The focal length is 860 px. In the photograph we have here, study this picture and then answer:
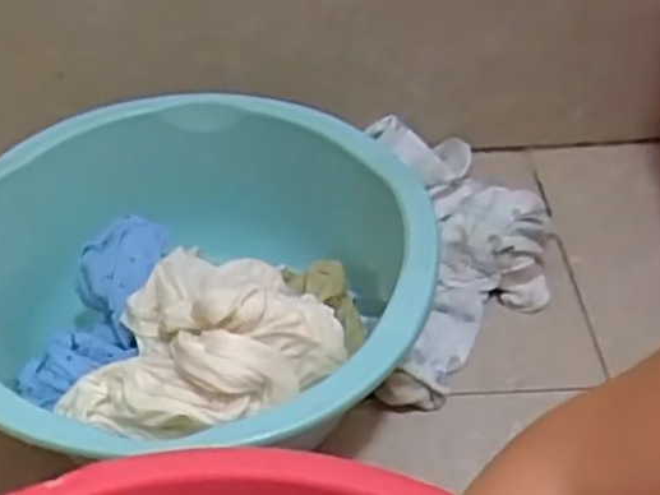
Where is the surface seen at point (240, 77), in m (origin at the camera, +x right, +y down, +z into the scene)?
(-0.095, -0.181, 0.912)

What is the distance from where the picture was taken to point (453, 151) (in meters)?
0.926

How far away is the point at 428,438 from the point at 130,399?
261mm

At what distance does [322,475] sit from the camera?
0.462 m

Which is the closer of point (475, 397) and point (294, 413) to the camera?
point (294, 413)

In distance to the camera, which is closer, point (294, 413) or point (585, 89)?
point (294, 413)

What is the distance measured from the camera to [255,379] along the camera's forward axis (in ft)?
1.803

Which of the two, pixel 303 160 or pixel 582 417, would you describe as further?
pixel 303 160

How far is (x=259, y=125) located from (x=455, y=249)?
0.215m

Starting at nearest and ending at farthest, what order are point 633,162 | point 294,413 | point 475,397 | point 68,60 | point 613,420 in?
point 613,420, point 294,413, point 475,397, point 68,60, point 633,162

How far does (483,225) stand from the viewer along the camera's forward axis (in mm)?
803

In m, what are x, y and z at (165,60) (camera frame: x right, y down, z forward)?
(-0.169, -0.192, 0.882)

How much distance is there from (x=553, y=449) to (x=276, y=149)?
1.601 ft

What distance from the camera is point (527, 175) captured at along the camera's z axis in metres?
0.946

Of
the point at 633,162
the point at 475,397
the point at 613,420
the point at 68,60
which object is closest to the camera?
the point at 613,420

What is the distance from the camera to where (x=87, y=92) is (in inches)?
35.16

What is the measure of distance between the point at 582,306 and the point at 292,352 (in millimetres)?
344

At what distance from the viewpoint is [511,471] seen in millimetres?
338

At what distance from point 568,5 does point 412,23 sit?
0.524ft

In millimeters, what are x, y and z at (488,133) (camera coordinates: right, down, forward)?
(172, -124, 948)

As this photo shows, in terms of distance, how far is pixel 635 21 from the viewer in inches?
34.92

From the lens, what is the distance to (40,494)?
0.441 metres

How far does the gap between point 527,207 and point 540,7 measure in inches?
7.95
